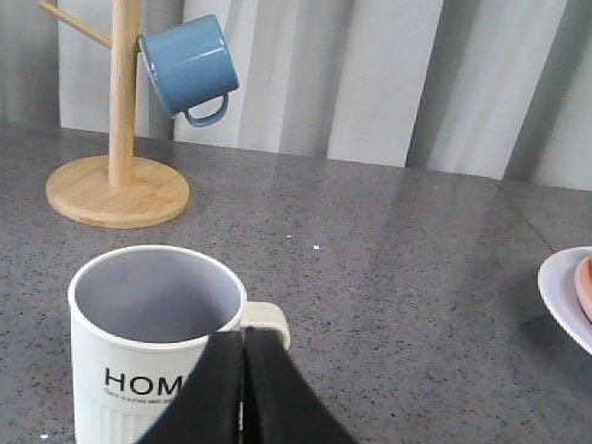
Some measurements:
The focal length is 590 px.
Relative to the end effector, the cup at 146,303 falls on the left.
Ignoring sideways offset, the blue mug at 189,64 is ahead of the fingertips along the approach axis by 15.7 inches.
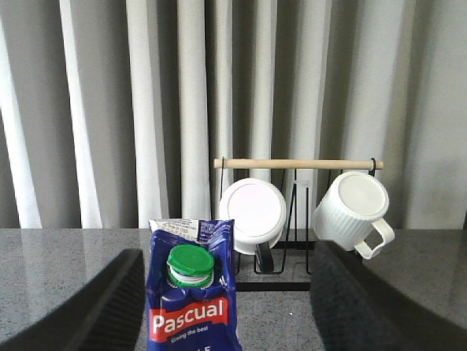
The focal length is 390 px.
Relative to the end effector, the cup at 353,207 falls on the right.
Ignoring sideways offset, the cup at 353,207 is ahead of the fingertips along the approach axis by 13.7 inches.
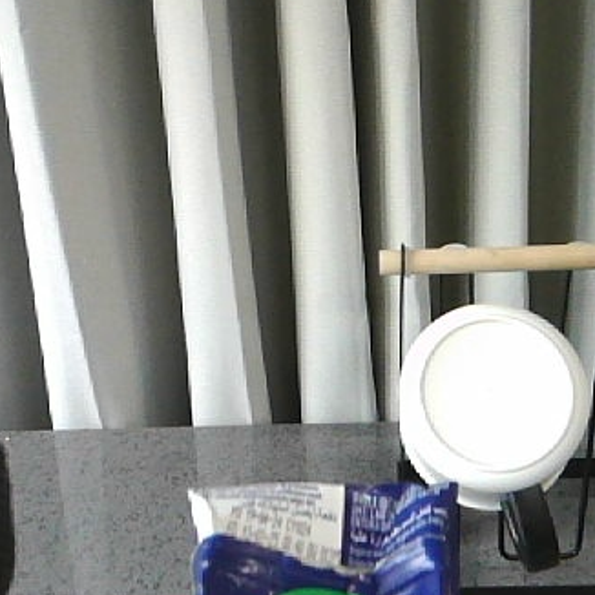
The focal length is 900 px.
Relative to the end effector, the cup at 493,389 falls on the right.
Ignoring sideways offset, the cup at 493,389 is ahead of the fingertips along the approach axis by 10.2 inches.
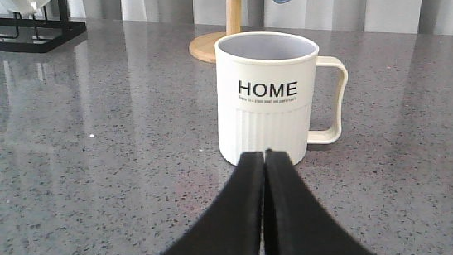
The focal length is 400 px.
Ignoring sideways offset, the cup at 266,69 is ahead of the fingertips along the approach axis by 6.8 inches.
